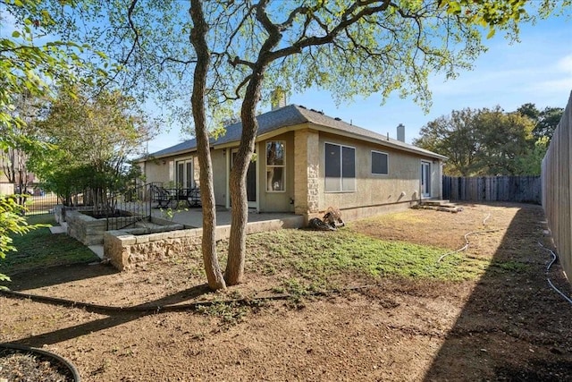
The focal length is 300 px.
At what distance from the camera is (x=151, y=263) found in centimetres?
593

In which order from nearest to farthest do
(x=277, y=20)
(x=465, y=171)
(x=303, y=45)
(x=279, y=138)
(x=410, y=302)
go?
1. (x=410, y=302)
2. (x=303, y=45)
3. (x=277, y=20)
4. (x=279, y=138)
5. (x=465, y=171)

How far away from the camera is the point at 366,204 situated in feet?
38.4

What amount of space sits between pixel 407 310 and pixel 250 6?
22.9 ft

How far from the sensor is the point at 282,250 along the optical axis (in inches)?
254

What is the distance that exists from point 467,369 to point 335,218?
6567mm

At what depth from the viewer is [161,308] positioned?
13.4ft

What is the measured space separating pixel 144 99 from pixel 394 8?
467 centimetres

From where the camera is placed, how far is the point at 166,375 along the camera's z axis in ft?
8.91

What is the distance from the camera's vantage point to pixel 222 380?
2.63 meters

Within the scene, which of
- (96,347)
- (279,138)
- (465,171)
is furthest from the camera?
(465,171)

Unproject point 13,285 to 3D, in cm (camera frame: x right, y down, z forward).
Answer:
(-464, 162, 506)

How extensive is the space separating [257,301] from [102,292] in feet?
8.51

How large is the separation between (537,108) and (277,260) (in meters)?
36.9

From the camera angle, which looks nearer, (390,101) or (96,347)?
(96,347)

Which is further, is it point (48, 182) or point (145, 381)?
point (48, 182)

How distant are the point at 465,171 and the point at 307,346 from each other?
101ft

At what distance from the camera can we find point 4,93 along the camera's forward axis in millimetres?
2270

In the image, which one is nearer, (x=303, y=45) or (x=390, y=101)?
(x=303, y=45)

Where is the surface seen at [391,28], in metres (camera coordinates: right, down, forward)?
(2.53, -3.89, 7.10)

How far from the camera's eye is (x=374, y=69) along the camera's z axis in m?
7.74

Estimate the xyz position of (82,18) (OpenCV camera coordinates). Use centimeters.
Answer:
(-331, -280, 482)

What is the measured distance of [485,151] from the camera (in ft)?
89.3
